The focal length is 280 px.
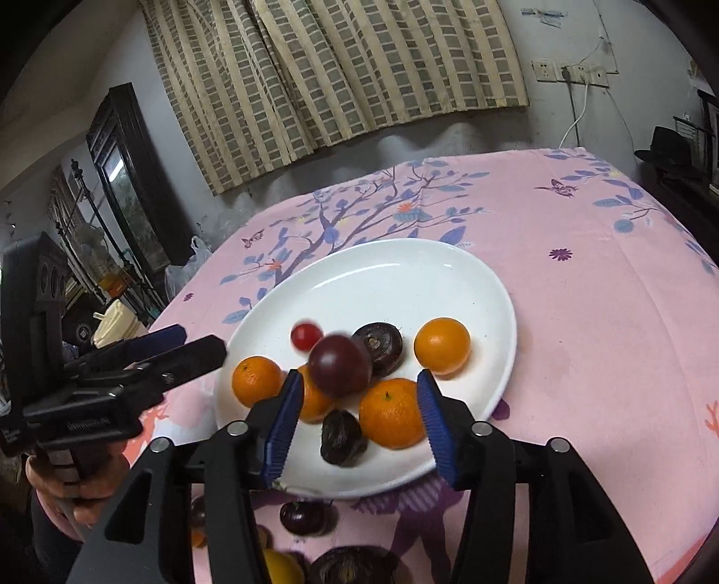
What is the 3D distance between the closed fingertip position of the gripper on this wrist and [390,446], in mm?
50

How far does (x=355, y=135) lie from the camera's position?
32.52 inches

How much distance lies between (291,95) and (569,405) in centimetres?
108.0

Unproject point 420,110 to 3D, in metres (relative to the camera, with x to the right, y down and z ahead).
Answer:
(0.203, -0.668, 0.755)

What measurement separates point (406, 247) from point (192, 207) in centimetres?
160.1

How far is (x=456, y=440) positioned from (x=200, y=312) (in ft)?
1.479

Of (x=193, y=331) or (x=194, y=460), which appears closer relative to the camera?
(x=194, y=460)

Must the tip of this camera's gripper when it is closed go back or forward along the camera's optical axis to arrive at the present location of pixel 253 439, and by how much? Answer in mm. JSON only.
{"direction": "back", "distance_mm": 56}

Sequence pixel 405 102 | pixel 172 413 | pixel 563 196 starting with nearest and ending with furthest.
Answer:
pixel 172 413
pixel 563 196
pixel 405 102

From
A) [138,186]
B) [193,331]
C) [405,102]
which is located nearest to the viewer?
[193,331]

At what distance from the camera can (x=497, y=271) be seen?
251 mm

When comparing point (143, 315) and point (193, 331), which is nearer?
point (193, 331)

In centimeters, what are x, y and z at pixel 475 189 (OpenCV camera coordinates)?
(18.8, -19.2, 40.1)

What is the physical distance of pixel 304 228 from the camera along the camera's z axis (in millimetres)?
494

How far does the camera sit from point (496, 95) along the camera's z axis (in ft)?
2.011

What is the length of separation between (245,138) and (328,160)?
40.3 cm

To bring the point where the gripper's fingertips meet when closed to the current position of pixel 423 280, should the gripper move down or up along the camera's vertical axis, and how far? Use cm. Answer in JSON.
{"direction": "up", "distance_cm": 6.1}

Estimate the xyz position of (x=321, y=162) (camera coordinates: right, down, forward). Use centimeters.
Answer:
(-16.8, -60.0, 104.1)

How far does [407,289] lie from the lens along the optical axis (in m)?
0.263

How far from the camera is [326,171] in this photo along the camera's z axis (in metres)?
1.063

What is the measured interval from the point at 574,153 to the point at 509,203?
300 mm

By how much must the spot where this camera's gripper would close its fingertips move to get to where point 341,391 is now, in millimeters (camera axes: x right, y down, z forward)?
(-13, 17, 39)

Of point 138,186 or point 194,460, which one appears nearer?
point 194,460

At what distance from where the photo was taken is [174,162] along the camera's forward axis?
1.160 metres

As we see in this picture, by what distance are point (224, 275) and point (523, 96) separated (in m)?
0.979

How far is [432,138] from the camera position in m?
0.873

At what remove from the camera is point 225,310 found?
383 millimetres
